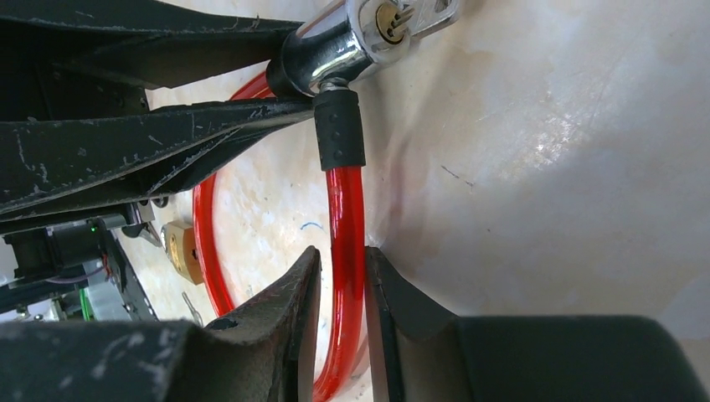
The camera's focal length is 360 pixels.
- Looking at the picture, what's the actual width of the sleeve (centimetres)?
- Close to 1.6 centimeters.
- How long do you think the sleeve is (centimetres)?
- It comes to about 2.5 centimeters.
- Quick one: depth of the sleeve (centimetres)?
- Approximately 11.9 centimeters.
